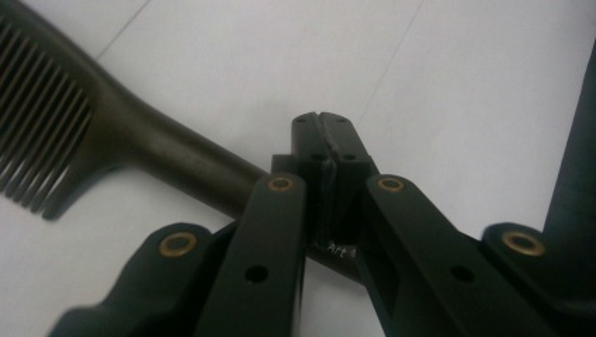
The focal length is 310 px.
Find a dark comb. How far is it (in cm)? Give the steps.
Location: (106, 132)
Endpoints: (44, 217), (130, 93)
Size in the image = √((130 − 44)² + (217 − 93)²) = 151 px
True size ≈ 4.6 cm
Distance from the camera = focal length × true size ÷ size in the image = 310 × 4.6 ÷ 151 = 9.4 cm
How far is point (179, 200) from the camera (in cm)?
10.3
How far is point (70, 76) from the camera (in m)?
0.092
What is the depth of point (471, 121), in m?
0.147
